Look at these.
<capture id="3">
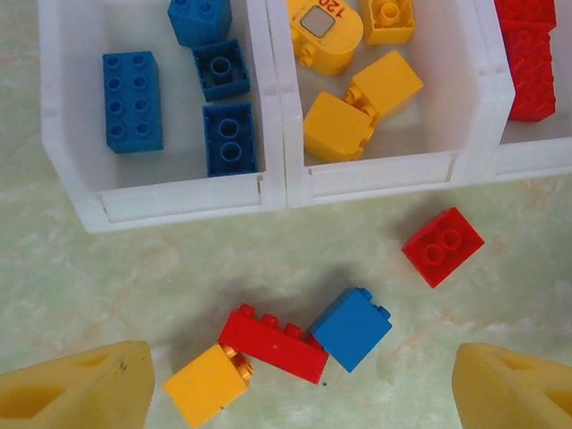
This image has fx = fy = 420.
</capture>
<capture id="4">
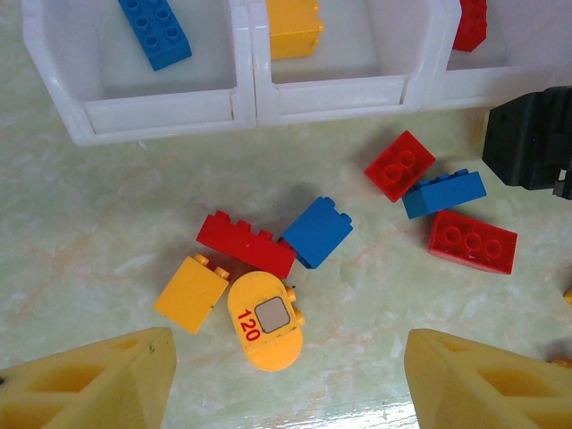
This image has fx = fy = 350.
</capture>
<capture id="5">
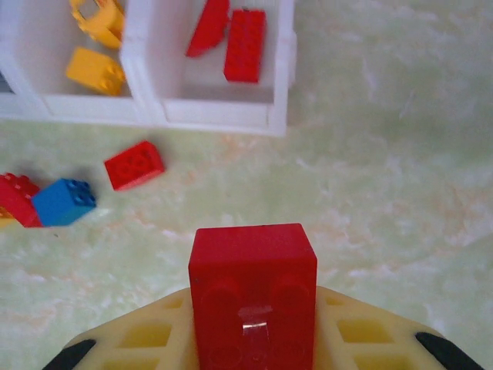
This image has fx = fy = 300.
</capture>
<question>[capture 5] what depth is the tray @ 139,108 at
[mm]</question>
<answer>263 mm</answer>
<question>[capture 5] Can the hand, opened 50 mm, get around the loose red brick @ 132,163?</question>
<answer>yes</answer>
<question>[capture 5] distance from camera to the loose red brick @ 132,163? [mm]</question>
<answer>284 mm</answer>
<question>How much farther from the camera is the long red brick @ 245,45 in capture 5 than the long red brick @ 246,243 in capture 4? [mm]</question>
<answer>46 mm</answer>
